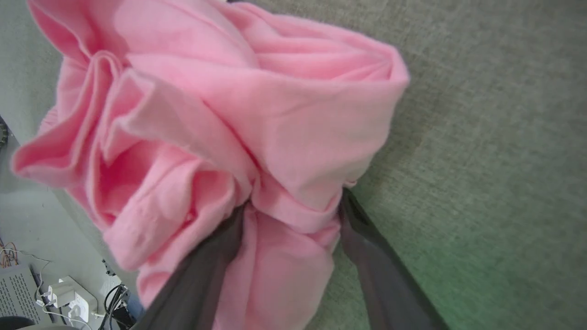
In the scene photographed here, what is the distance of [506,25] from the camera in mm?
71

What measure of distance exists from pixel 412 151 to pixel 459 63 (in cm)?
3.4

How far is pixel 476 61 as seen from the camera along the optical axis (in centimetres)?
7.5

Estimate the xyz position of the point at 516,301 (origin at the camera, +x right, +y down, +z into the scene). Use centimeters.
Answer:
(7.8, 4.7, 7.3)

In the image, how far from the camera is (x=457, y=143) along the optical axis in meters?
0.077

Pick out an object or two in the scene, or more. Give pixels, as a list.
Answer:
- pink garment [229, 115]
- power adapter [68, 294]

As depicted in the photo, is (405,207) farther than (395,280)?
Yes

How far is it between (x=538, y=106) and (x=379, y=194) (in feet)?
0.191

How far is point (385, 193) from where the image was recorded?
8.7 cm

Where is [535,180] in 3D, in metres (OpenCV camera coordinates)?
(0.079, 0.005, 0.070)

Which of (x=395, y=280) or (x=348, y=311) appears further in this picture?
(x=348, y=311)

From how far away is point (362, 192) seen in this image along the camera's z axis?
3.56 inches

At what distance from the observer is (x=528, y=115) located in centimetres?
7.0

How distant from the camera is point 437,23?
0.257 ft

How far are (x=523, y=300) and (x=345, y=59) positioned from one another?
10.3 centimetres

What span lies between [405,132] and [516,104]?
0.115 feet

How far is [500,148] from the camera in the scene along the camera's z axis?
73mm
